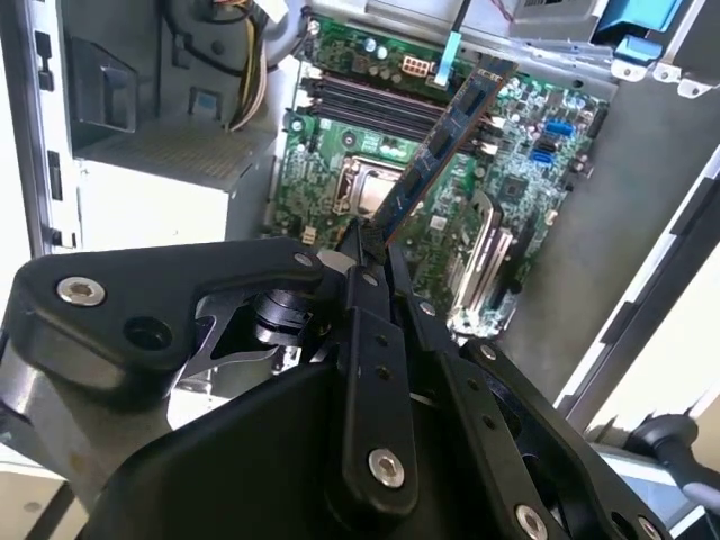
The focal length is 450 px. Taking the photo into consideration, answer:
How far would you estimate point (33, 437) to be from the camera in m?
0.07

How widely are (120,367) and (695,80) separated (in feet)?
0.87

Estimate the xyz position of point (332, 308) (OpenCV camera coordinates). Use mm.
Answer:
(-7, 10, 114)

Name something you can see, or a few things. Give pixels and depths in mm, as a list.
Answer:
- stick (443,145): 154 mm
- socket (367,181): 379 mm

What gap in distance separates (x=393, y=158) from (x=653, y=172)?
0.19 meters

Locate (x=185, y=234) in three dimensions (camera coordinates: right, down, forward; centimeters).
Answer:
(-9.9, -2.0, 25.3)

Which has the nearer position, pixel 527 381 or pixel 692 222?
pixel 527 381

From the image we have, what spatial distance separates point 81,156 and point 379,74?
0.21 metres

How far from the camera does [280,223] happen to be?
40.3 centimetres

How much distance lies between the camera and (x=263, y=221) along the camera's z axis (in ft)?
1.34

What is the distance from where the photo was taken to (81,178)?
9.34 inches

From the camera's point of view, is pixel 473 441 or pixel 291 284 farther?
pixel 291 284

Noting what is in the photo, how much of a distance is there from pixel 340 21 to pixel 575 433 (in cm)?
33.0

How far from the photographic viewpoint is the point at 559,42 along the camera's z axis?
0.25m

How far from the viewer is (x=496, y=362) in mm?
111

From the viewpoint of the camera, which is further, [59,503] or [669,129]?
[59,503]

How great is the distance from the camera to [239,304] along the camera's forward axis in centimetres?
9.6

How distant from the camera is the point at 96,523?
0.161ft
